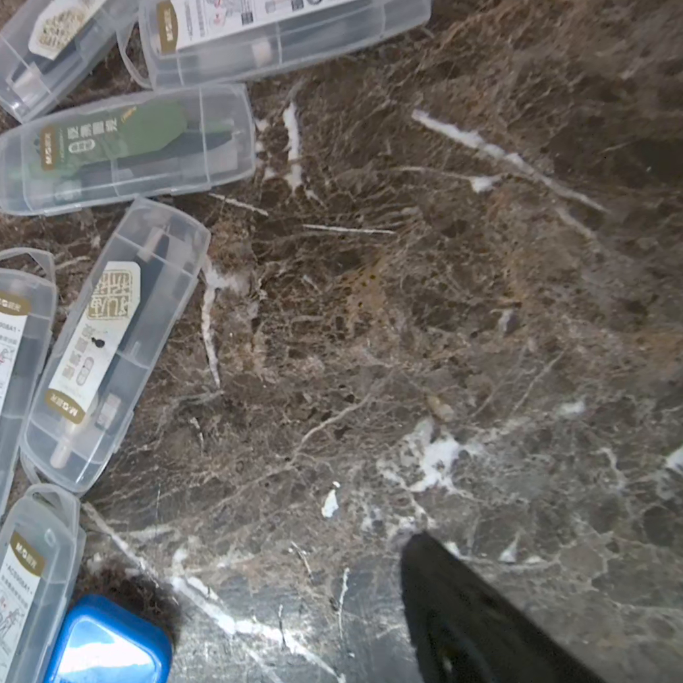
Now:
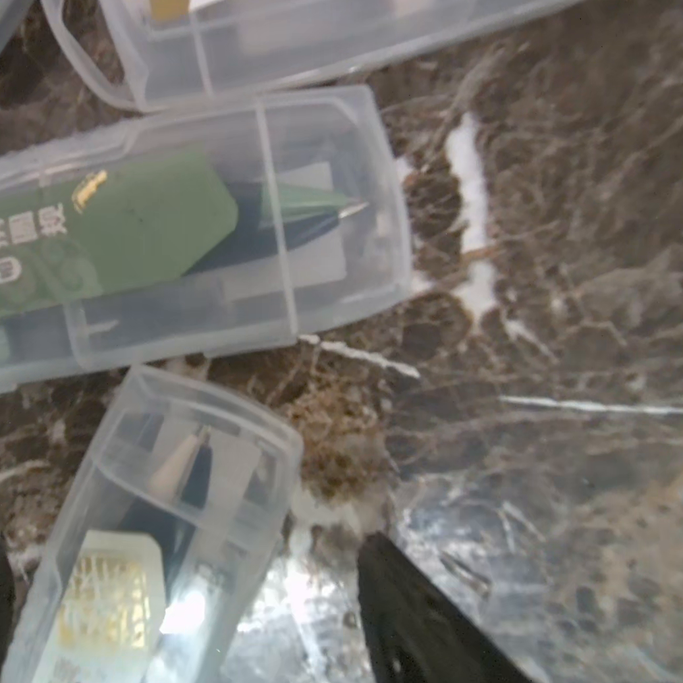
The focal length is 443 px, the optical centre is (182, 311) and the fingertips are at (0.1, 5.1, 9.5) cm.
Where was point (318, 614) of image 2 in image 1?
[215, 335]
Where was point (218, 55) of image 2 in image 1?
[186, 66]
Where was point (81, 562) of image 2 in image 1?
[103, 276]
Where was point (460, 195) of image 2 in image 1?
[288, 136]
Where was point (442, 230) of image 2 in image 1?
[280, 150]
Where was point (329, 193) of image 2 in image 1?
[225, 122]
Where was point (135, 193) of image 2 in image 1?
[147, 115]
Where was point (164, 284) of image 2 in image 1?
[154, 155]
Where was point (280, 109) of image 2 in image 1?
[208, 89]
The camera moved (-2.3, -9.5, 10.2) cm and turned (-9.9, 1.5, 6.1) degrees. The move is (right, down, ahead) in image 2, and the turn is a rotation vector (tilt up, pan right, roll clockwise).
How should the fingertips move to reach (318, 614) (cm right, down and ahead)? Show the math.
Same point in image 1: (215, 335)
Lens distortion: small
Without the rotation = (215, 335) rotated by (9.9, -1.5, -6.1) degrees = (202, 255)
Shift in y = 255 - 614 = -359 px
Pixels from centre = 255 - 311 = -56 px
Depth = (focal length * move down - pixels from centre * move ahead) / shift = (443 * (-9.5) - (-56) * 10.2) / (-359) = (-4208.5 - (-571.2)) / (-359) = -3637.3 / (-359) = 10.1 cm
Right of the camera: about 3.1 cm
Down from the camera: about 6.5 cm
Offset = (right, down, depth) - fingertips = (3.1, 6.5, 10.1) - (0.1, 5.1, 9.5) = (3.0, 1.4, 0.6) cm
If I closed now, would that point be between the fingertips? maybe
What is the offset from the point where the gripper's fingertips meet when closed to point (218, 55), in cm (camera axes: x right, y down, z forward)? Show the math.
Same point in image 1: (186, 66)
Lens distortion: small, but non-square pixels can throw off triangulation
Depth by eye: about 8.2 cm
Right of the camera: about 0.7 cm
Down from the camera: about -4.4 cm
Offset = (right, down, depth) - fingertips = (0.7, -4.4, 8.2) - (0.1, 5.1, 9.5) = (0.6, -9.5, -1.3) cm
If I closed now, would that point be between the fingertips? no
